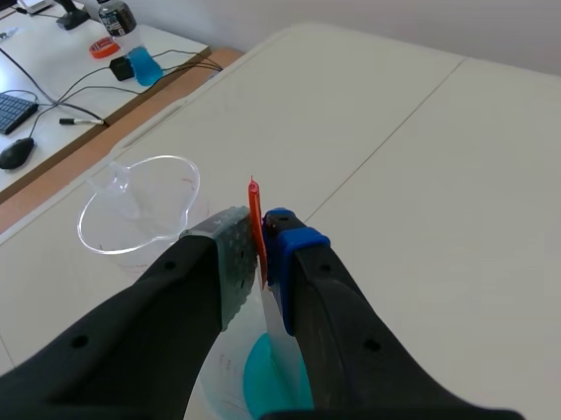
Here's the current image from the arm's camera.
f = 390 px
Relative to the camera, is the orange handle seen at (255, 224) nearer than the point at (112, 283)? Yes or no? Yes
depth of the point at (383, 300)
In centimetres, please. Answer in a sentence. Looking through the camera, the point at (383, 300) is about 28.0 cm away.
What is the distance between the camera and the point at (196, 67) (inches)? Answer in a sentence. The camera is separated from the point at (196, 67) by 40.1 in.
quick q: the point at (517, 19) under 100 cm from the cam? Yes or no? Yes
